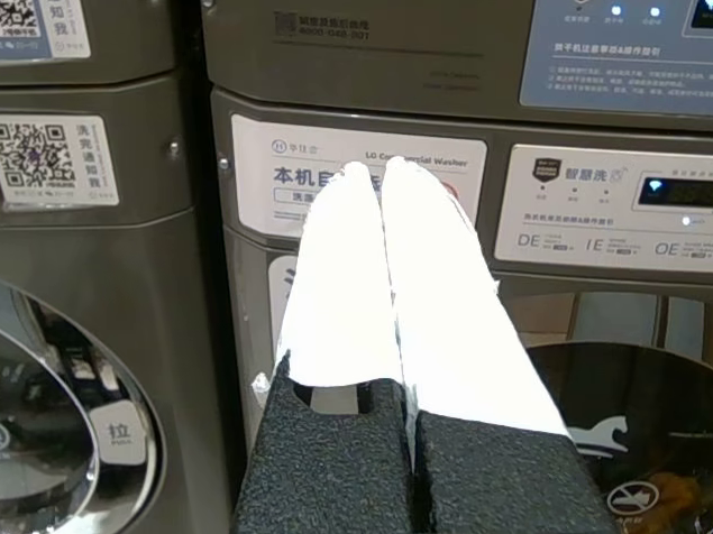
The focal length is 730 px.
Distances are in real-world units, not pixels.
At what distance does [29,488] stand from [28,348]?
25.7cm

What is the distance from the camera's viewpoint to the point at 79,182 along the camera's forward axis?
1.982ft

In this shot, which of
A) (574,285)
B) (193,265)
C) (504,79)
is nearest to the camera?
(504,79)

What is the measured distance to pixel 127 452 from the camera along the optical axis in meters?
0.829

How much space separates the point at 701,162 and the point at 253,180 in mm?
330

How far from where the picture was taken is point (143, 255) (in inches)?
26.00

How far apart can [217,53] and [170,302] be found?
0.901 ft

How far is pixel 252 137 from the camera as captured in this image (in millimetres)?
553

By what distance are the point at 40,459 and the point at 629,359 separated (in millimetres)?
653

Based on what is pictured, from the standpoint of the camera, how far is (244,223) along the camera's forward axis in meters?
0.611

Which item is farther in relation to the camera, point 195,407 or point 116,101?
point 195,407

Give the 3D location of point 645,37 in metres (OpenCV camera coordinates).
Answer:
(0.183, -0.146, 0.465)

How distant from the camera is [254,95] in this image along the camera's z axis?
527 millimetres

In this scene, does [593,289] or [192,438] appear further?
[192,438]

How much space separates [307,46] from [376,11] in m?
0.055

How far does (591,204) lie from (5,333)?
22.02 inches

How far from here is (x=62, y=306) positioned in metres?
0.691

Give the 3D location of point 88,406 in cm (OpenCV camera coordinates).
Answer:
(-28.9, 14.9, 78.3)

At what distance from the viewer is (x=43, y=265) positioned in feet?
2.158

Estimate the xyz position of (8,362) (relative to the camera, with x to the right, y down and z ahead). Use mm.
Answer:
(-363, 100, 753)

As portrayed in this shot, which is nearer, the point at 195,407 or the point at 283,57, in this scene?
the point at 283,57

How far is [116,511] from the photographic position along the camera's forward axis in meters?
0.895

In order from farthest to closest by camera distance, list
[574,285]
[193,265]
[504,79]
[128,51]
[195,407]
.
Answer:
[195,407] > [193,265] > [574,285] > [128,51] > [504,79]
